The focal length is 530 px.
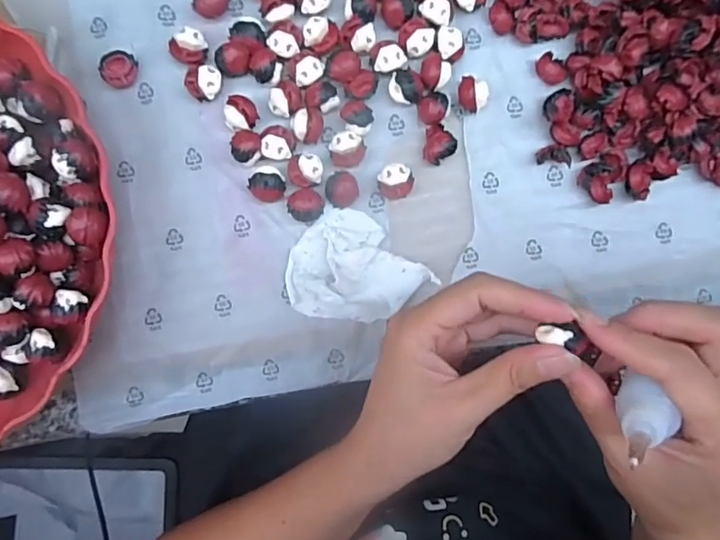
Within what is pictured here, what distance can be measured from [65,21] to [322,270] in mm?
204

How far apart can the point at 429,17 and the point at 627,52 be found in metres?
0.112

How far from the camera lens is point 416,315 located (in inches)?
9.15

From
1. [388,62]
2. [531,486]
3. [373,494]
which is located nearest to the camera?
[373,494]

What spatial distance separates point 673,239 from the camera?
1.042ft

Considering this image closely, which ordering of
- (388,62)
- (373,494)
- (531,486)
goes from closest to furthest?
(373,494), (388,62), (531,486)

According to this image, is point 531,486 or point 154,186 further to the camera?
point 531,486

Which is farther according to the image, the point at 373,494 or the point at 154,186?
the point at 154,186

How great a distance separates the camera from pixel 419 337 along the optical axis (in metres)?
0.229

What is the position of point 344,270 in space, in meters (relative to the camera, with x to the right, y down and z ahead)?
(-0.009, 0.000, 0.302)

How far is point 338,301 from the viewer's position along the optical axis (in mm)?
297

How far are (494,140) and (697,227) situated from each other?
0.132 metres

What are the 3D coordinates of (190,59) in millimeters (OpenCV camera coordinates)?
(-95, -118, 300)

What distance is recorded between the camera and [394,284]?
0.996 feet

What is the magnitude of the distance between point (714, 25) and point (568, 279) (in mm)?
155

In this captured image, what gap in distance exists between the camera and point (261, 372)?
0.310 m

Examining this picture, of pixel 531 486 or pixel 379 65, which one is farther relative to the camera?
pixel 531 486

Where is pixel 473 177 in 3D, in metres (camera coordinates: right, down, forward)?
(0.066, -0.054, 0.311)

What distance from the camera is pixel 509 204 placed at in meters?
0.313

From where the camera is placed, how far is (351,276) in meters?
0.303

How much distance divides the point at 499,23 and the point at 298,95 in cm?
12.6

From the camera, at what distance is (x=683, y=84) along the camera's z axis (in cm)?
30.1

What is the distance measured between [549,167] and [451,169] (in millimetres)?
59
